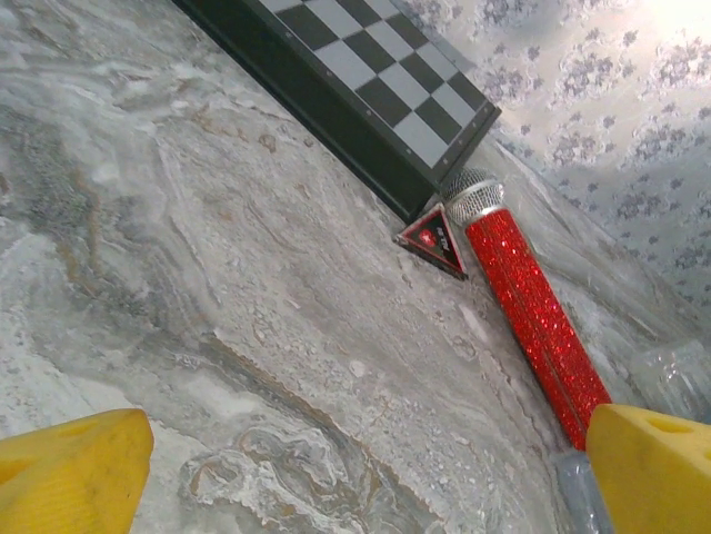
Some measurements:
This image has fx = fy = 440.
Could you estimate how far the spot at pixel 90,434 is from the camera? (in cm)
7.8 centimeters.
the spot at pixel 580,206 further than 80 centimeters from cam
Nope.
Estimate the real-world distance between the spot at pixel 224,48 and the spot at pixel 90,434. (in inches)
12.6 inches.
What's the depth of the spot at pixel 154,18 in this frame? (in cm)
30.5 centimeters.
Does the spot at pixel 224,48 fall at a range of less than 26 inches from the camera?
Yep.
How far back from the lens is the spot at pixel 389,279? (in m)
0.305 meters.
